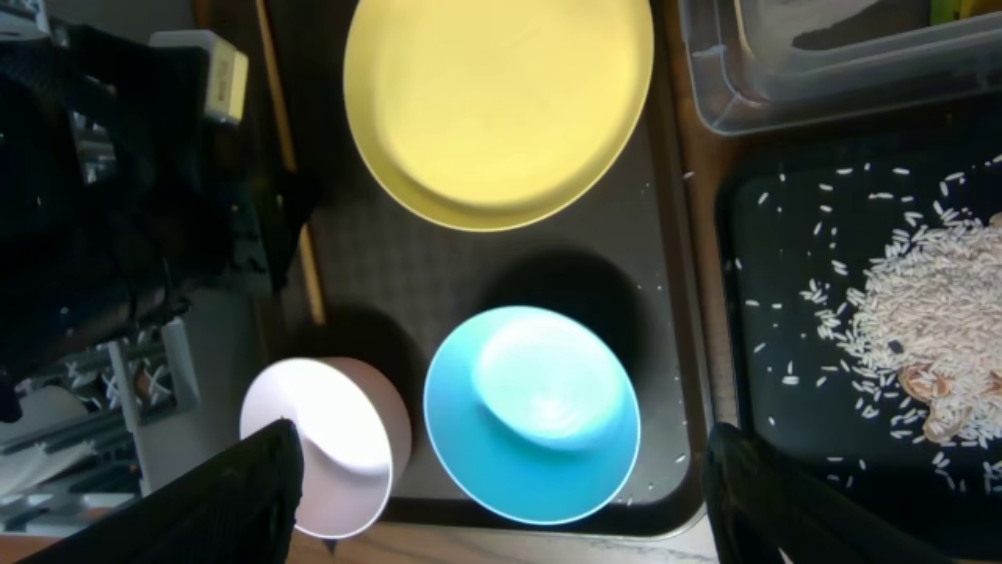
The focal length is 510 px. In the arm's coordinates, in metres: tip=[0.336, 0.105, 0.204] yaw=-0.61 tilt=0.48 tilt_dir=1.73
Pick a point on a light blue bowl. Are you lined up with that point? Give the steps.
Light blue bowl: at (529, 398)
Going straight down, the gripper lands at: (624, 309)
Gap right in the picture ≈ -0.056 m
Gap up in the picture ≈ -0.059 m
Picture right, in the arm's axes = (cos(yaw), sin(yaw)) = (cos(-0.61), sin(-0.61)) = (0.820, -0.573)
Picture up, in the arm's axes = (-sin(yaw), cos(yaw)) = (0.573, 0.820)
Move = gap right * picture right + gap up * picture up = -0.056 * (0.820, -0.573) + (-0.059) * (0.573, 0.820) = (-0.080, -0.016) m
New position = tip + move = (0.336, 0.105) + (-0.080, -0.016) = (0.256, 0.089) m
Length of the move = sqrt((-0.080)^2 + (-0.016)^2) = 0.082 m
Lined up (within 0.02 m)? 0.082 >= 0.02, so no
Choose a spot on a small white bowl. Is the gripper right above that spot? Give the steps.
Small white bowl: at (332, 394)
Going straight down, the gripper lands at: (624, 309)
Gap right in the picture ≈ -0.194 m
Gap up in the picture ≈ -0.068 m
Picture right, in the arm's axes = (cos(yaw), sin(yaw)) = (cos(-0.61), sin(-0.61)) = (0.820, -0.573)
Picture up, in the arm's axes = (-sin(yaw), cos(yaw)) = (0.573, 0.820)
Move = gap right * picture right + gap up * picture up = -0.194 * (0.820, -0.573) + (-0.068) * (0.573, 0.820) = (-0.198, 0.055) m
New position = tip + move = (0.336, 0.105) + (-0.198, 0.055) = (0.138, 0.160) m
Length of the move = sqrt((-0.198)^2 + 0.055^2) = 0.205 m
Lined up (within 0.02 m)? 0.205 >= 0.02, so no
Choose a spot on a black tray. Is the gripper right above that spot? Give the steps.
Black tray: at (767, 237)
Going straight down, the gripper lands at: (624, 309)
Gap right in the picture ≈ 0.072 m
Gap up in the picture ≈ 0.042 m
Picture right, in the arm's axes = (cos(yaw), sin(yaw)) = (cos(-0.61), sin(-0.61)) = (0.820, -0.573)
Picture up, in the arm's axes = (-sin(yaw), cos(yaw)) = (0.573, 0.820)
Move = gap right * picture right + gap up * picture up = 0.072 * (0.820, -0.573) + 0.042 * (0.573, 0.820) = (0.083, -0.007) m
New position = tip + move = (0.336, 0.105) + (0.083, -0.007) = (0.419, 0.098) m
Length of the move = sqrt(0.083^2 + (-0.007)^2) = 0.083 m
Lined up (within 0.02 m)? 0.083 >= 0.02, so no
